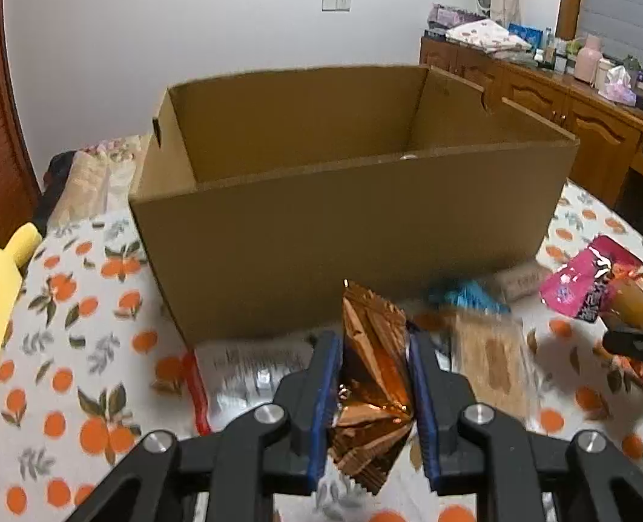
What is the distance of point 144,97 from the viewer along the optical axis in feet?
5.798

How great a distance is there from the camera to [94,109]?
1.682m

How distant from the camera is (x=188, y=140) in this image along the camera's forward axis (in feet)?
1.200

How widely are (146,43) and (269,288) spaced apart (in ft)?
6.597

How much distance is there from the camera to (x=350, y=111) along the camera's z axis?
0.405m

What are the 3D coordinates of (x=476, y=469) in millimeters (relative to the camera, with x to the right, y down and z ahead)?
(31, 45, 65)

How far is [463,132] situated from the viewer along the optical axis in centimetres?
35.8

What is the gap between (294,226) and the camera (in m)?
0.193

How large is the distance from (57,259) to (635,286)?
1.646ft

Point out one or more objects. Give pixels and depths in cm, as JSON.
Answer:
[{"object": "copper foil snack packet", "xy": [372, 391], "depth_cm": 10.5}, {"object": "open cardboard box", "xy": [345, 221], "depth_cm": 20.2}, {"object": "pink packet", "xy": [593, 288], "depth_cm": 19.9}, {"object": "blue packet", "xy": [466, 297], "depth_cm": 25.0}, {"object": "silver bag", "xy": [254, 372], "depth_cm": 20.9}]

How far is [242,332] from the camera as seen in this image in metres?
0.238

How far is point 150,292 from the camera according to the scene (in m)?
0.287

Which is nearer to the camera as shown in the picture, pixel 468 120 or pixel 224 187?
pixel 224 187

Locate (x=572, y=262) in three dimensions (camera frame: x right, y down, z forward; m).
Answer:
(0.176, 0.003, 0.220)

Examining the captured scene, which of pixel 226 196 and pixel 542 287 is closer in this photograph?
pixel 226 196

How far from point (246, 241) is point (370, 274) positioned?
0.089m

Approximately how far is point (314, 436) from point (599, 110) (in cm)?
157.2

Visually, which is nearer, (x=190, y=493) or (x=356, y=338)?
(x=190, y=493)
